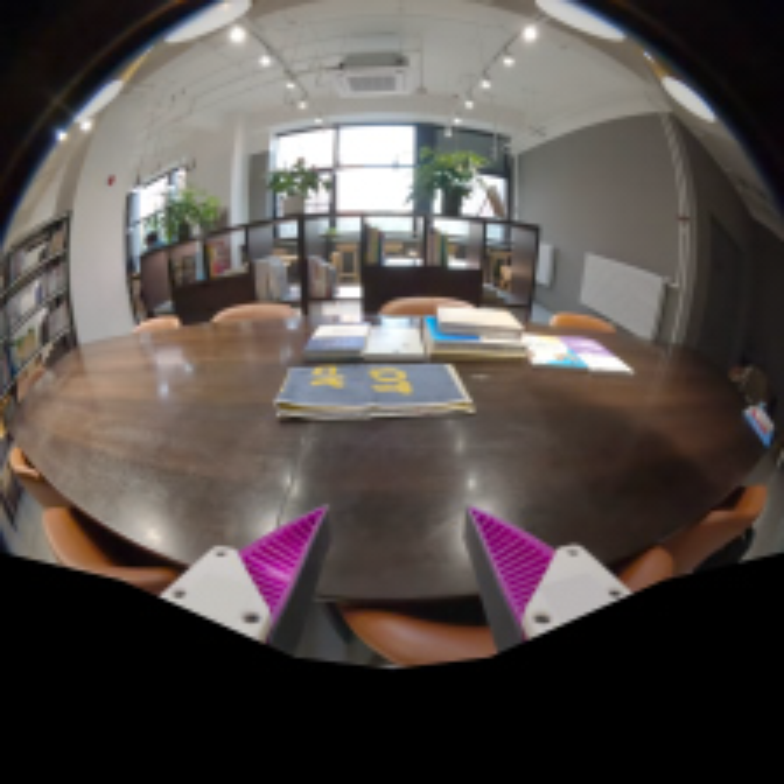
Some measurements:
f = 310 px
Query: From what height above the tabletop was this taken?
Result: 31.0 cm
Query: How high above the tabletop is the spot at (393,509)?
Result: 0.0 cm
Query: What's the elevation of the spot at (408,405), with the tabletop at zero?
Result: 1.7 cm
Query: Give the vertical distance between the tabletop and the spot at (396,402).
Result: 1.7 cm
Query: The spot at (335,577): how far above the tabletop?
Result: 0.0 cm
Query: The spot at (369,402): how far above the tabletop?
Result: 1.7 cm
